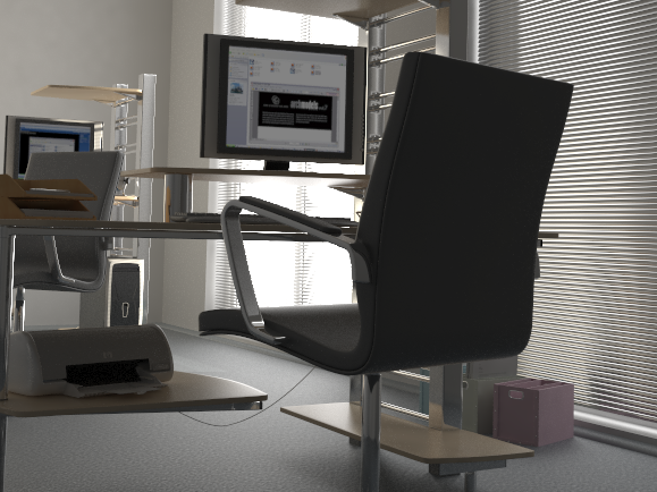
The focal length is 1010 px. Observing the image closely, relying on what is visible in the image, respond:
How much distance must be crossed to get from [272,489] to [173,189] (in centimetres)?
88

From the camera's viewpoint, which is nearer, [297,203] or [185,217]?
[185,217]

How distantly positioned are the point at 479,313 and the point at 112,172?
2.56 meters

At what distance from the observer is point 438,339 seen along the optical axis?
6.44ft

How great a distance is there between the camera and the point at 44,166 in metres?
4.43

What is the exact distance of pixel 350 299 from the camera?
5534mm

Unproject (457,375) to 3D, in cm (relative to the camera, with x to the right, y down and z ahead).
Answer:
(39, 39, 306)

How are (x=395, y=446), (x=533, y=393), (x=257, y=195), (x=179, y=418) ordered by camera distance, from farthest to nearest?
1. (x=257, y=195)
2. (x=179, y=418)
3. (x=533, y=393)
4. (x=395, y=446)

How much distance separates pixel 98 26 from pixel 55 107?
2.21 feet

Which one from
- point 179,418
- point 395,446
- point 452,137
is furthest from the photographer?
point 179,418

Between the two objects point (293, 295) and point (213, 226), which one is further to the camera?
point (293, 295)

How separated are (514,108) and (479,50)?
248 centimetres

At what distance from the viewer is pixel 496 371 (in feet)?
12.5

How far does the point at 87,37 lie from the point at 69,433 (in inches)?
169

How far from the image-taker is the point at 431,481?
9.80 feet

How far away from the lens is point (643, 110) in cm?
356

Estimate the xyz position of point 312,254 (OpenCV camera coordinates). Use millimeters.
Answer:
(-93, 48, 5909)

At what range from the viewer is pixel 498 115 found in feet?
6.41

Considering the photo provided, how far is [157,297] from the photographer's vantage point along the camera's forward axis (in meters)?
7.49

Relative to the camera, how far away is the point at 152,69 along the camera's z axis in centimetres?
742

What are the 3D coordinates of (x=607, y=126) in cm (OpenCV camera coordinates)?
(104, -44, 371)

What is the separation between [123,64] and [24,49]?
2.33 ft

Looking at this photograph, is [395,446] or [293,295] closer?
[395,446]
